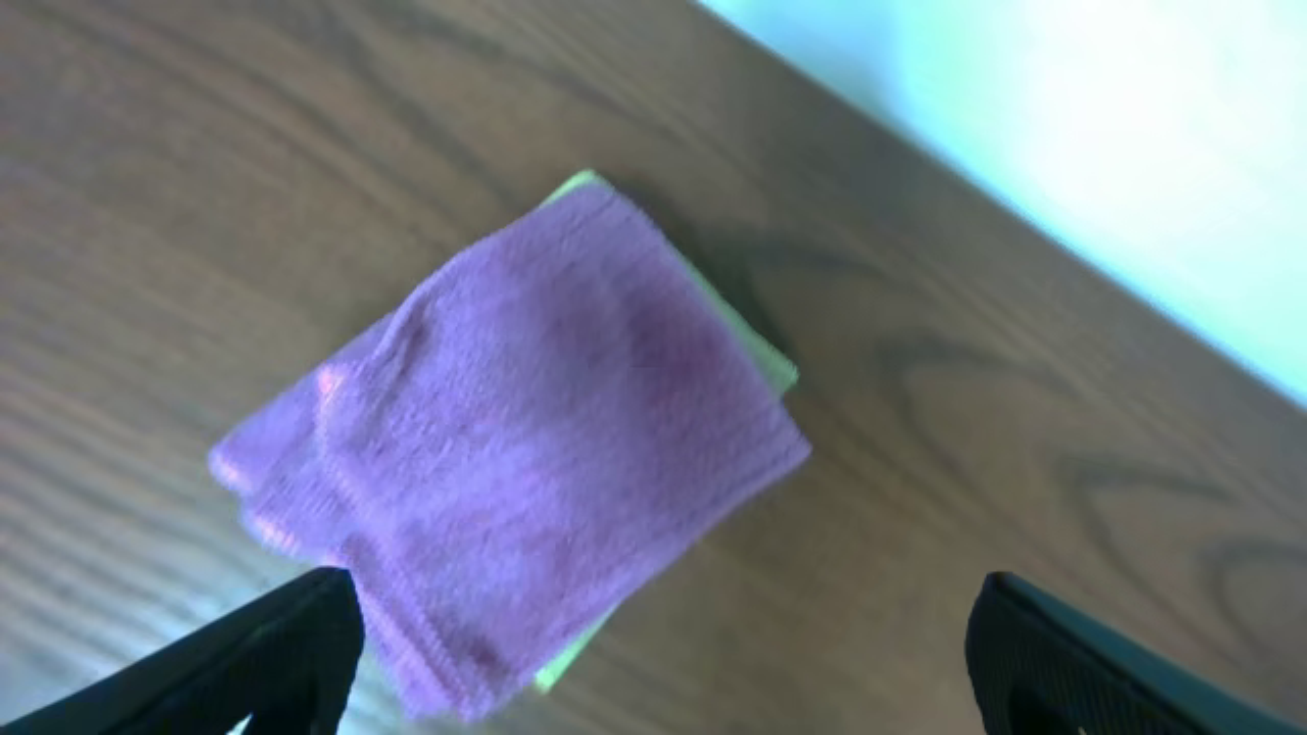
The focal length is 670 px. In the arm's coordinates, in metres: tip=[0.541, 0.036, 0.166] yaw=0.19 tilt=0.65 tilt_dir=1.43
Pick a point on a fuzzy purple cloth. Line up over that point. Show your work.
Fuzzy purple cloth: pixel (497, 462)
Where the gripper would land: (567, 533)
Gap right in the image: about -0.022 m
Gap up in the image: about 0.020 m
Image right, in the arm's axes = (cos(yaw), sin(yaw)) = (cos(0.19), sin(0.19)) = (0.982, 0.189)
Image up, in the arm's axes = (-sin(yaw), cos(yaw)) = (-0.189, 0.982)
Move = gap right * image right + gap up * image up = -0.022 * (0.982, 0.189) + 0.020 * (-0.189, 0.982) = (-0.025, 0.015) m
New position = tip + move = (0.541, 0.036) + (-0.025, 0.015) = (0.516, 0.051) m
Length of the move = sqrt((-0.025)^2 + 0.015^2) = 0.029 m
Lined up before the move (within 0.02 m)? 0.029 >= 0.02, so no
